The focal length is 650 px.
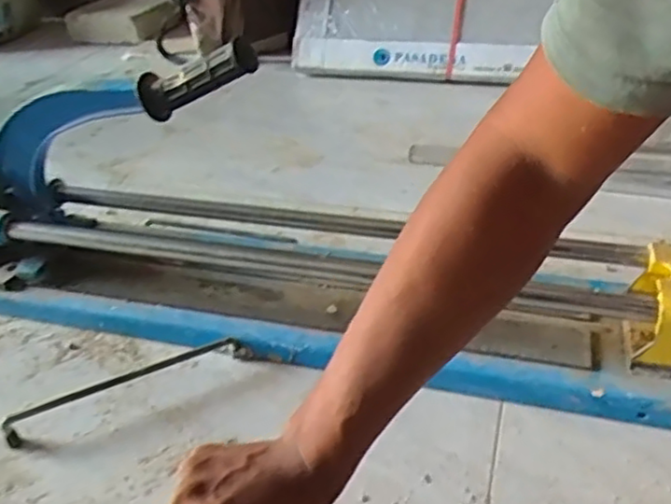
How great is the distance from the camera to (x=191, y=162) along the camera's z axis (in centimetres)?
106.0

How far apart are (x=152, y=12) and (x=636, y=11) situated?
1606 millimetres

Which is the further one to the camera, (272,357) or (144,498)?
(272,357)

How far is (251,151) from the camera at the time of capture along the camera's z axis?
3.606 feet

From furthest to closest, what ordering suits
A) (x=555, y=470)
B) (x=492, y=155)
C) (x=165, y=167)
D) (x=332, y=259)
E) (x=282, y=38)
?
1. (x=282, y=38)
2. (x=165, y=167)
3. (x=332, y=259)
4. (x=555, y=470)
5. (x=492, y=155)

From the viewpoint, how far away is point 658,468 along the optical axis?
0.52 m

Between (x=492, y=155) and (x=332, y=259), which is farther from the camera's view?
(x=332, y=259)

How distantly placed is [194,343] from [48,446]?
158mm

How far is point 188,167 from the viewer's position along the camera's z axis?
104.5 cm

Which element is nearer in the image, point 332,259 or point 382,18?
point 332,259

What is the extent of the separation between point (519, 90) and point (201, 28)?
47.43 inches

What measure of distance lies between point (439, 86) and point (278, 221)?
0.67m

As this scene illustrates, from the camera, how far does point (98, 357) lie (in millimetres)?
675

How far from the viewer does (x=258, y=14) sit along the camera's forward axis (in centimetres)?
133.3

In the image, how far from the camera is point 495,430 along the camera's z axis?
1.845 ft

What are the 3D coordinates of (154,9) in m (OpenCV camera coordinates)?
(-0.465, -0.622, 1.665)

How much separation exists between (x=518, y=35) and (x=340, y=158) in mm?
471

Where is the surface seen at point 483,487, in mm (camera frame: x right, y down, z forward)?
(116, 183, 517)

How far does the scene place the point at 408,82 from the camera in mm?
1274

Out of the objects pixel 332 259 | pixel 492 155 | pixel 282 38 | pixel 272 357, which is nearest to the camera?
pixel 492 155

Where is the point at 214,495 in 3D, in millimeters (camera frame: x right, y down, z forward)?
(-74, 148, 409)

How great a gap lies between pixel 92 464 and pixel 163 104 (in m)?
0.32

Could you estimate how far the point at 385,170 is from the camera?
0.97 m
